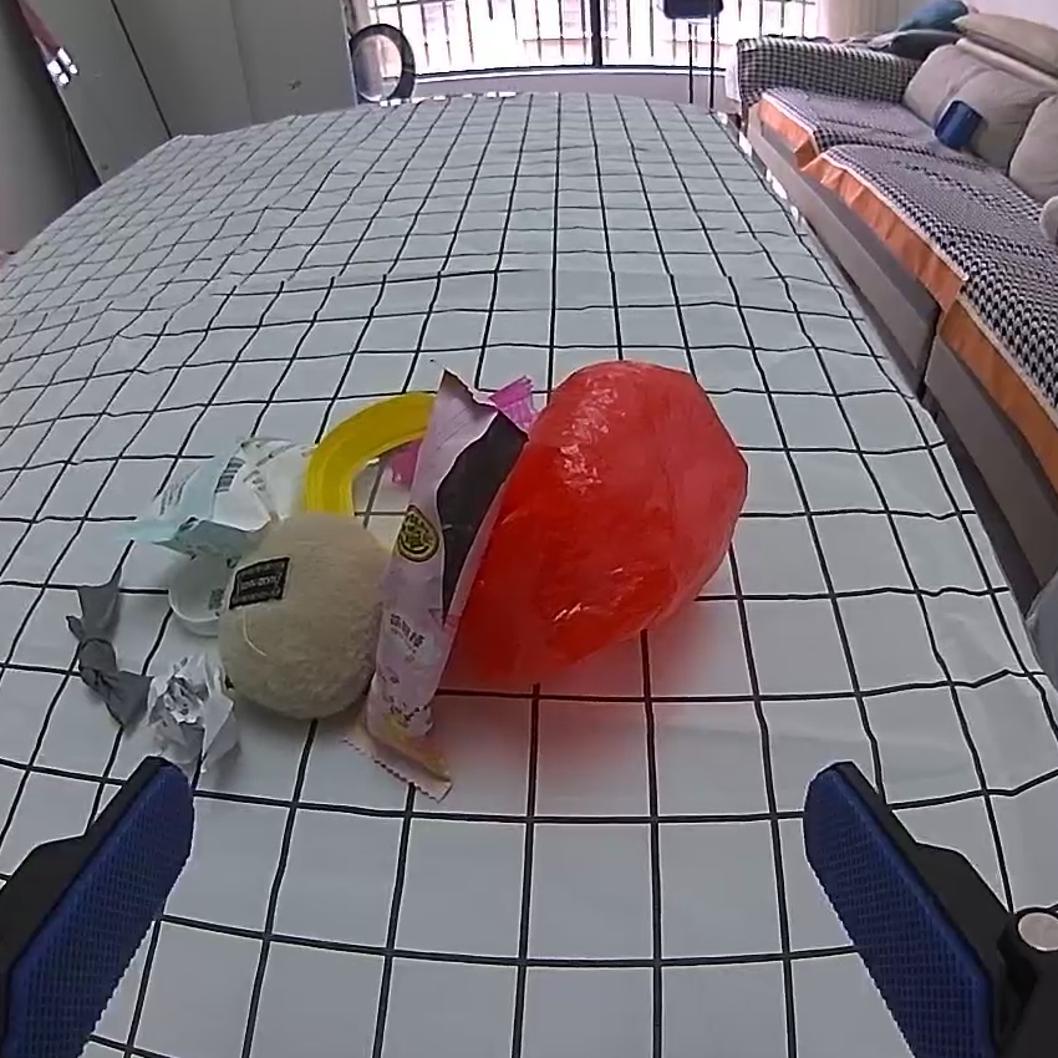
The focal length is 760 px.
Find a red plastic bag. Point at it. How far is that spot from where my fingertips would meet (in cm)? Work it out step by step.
Where the fingertips would meet: at (499, 750), depth: about 13.1 cm
Red plastic bag: at (620, 502), depth: about 20.3 cm
Ahead = object depth - fingertip depth = 20.3 - 13.1 = 7.2 cm
Right of the fingertips: about 3.2 cm
Down from the fingertips: about -4.8 cm
Straight-line distance = sqrt(ahead^2 + right^2 + down^2) = sqrt(7.2^2 + 3.2^2 + (-4.8)^2) = 9.2 cm
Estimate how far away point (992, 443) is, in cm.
114.6
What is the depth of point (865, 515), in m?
0.312
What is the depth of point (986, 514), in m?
1.311
